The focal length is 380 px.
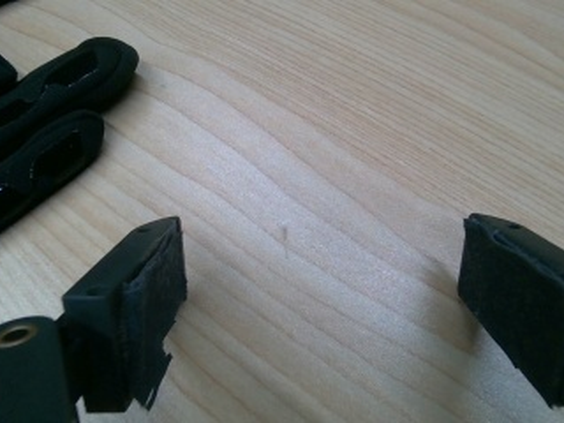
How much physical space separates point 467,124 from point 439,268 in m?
0.059

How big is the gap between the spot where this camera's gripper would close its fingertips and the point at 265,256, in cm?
1.7

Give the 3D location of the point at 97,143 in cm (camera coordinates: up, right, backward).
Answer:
(2.2, -6.0, -12.6)

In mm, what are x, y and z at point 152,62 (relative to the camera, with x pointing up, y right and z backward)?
(59, -51, -151)

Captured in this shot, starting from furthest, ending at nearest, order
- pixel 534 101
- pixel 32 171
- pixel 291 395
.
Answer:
pixel 534 101 > pixel 32 171 > pixel 291 395

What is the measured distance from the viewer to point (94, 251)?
111 millimetres

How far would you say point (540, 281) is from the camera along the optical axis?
6.5 cm

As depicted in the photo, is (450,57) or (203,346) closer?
(203,346)

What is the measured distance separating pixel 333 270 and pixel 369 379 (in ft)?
0.097

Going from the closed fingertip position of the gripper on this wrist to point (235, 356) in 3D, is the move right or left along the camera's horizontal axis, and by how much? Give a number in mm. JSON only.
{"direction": "left", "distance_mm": 23}

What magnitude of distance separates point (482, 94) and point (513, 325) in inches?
4.00

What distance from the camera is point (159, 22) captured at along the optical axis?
0.163 m

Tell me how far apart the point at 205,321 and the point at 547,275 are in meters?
0.078

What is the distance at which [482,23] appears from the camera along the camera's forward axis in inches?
6.45

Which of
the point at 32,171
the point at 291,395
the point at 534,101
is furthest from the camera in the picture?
the point at 534,101

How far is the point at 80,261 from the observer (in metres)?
0.110

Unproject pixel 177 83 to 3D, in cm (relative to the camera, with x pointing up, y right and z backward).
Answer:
(4.8, -4.0, -14.5)

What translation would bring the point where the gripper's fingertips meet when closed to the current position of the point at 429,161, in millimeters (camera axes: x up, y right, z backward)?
(23, 38, -15)

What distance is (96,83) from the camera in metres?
0.128

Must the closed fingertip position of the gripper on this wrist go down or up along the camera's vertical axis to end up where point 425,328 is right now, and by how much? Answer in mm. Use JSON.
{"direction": "down", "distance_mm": 25}

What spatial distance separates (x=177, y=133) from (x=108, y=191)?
3.0 cm

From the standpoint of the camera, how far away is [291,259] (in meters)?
0.110

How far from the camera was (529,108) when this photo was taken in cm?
13.9

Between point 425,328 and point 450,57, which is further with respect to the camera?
point 450,57

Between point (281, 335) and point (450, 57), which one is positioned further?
point (450, 57)

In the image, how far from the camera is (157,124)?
0.135m

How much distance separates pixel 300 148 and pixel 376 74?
48 millimetres
